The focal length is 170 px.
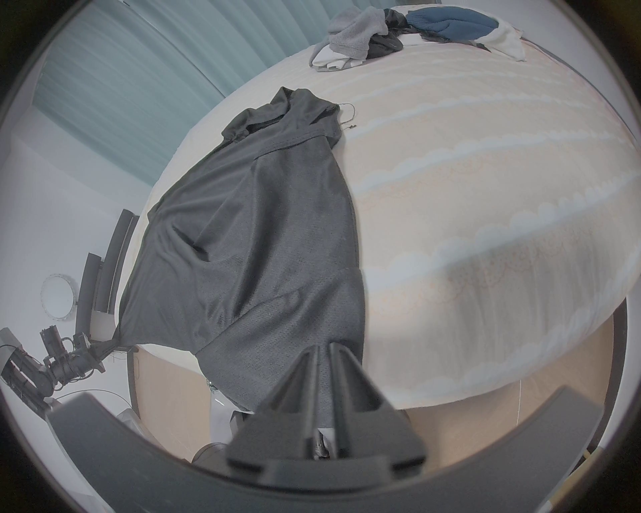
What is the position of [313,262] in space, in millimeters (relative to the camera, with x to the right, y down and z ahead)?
(-5, 4, 123)

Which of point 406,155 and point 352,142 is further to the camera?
point 352,142

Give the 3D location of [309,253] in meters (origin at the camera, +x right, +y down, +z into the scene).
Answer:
(-0.008, -0.002, 0.126)

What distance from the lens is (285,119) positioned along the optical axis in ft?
0.693

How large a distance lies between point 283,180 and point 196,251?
147 mm

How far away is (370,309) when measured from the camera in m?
0.102

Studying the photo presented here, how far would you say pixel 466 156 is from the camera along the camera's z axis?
0.328ft

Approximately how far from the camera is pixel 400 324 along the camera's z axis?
0.092 m

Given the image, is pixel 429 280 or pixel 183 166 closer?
pixel 429 280

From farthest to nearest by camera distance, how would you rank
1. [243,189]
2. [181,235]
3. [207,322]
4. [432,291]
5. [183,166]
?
[183,166] > [181,235] > [243,189] > [207,322] > [432,291]

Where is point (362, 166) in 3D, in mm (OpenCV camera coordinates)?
(37, -79, 139)

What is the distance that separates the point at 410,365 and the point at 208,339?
0.543ft

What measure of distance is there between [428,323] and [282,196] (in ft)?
0.496

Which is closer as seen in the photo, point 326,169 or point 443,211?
point 443,211

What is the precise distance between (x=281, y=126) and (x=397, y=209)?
21.5cm

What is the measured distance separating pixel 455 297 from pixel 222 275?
18.8 cm

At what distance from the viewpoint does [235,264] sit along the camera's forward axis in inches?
6.00

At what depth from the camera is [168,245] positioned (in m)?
0.255

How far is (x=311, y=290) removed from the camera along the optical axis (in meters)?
0.111

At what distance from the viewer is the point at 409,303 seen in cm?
9.3

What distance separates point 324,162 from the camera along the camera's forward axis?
14.9 centimetres

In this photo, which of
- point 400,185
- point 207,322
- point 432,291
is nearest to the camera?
point 432,291

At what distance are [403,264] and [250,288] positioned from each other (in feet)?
0.386
